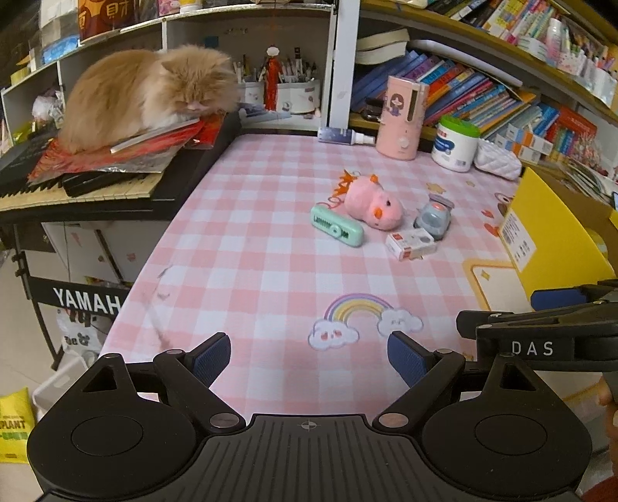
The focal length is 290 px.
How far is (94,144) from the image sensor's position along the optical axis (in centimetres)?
38.9

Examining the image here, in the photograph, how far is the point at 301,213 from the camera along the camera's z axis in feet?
1.229

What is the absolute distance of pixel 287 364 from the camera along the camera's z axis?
0.733ft

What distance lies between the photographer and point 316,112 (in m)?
0.723

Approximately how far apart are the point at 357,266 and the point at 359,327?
7.9 centimetres

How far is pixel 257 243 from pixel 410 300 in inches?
7.05

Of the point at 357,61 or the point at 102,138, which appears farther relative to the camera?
the point at 357,61

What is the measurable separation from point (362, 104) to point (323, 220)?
0.458m

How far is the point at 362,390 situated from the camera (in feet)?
0.689

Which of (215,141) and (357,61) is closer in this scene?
(215,141)

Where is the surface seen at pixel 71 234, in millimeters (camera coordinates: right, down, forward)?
(-977, -134, 879)

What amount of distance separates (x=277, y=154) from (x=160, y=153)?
22.1 cm

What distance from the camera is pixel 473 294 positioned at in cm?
29.0

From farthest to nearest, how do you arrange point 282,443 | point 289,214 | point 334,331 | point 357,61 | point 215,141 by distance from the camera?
point 357,61 → point 215,141 → point 289,214 → point 334,331 → point 282,443

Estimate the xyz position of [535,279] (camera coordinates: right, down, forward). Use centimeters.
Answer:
(27.8, 1.6, 27.9)

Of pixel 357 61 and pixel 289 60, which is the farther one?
pixel 289 60

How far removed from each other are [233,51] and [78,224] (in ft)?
2.756

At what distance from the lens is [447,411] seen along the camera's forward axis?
59mm

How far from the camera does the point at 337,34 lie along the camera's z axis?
1.445 ft

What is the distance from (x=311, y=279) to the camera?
11.49 inches

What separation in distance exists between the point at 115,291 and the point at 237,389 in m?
0.748

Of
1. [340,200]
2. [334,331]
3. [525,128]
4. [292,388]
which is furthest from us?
[525,128]

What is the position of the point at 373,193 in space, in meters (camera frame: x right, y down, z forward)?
(0.076, -0.089, 0.338)
